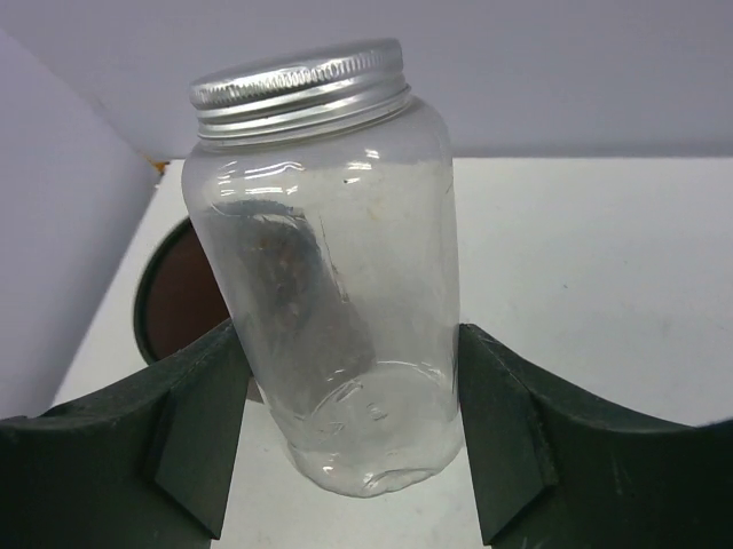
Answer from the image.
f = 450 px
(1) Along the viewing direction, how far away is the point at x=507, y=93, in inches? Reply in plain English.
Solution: Looking through the camera, the point at x=507, y=93 is about 23.1 in away.
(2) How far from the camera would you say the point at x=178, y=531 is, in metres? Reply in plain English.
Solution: The point at x=178, y=531 lies at roughly 0.087 m from the camera.
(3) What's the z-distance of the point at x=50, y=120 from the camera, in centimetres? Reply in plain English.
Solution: From the viewpoint of this photo, the point at x=50, y=120 is 75.0 cm away.
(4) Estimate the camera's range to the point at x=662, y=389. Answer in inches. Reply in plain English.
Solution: The estimated depth of the point at x=662, y=389 from the camera is 19.1 in.
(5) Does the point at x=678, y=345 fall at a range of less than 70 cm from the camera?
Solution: Yes
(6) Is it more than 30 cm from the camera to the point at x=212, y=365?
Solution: No
